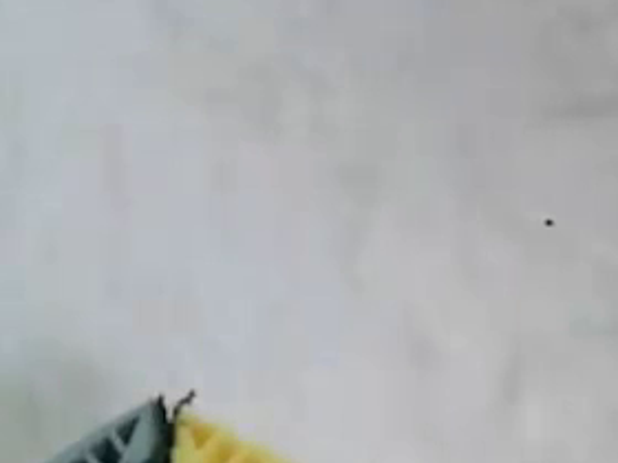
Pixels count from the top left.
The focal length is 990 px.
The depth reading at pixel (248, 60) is 149 millimetres.
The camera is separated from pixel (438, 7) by 151 millimetres.
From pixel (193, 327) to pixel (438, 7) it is 60 millimetres.
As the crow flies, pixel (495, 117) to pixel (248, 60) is 37 millimetres.
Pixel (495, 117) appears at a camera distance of 148 millimetres.
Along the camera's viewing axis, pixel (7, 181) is 144 millimetres out.
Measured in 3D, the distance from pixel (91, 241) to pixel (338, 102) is 42 millimetres.
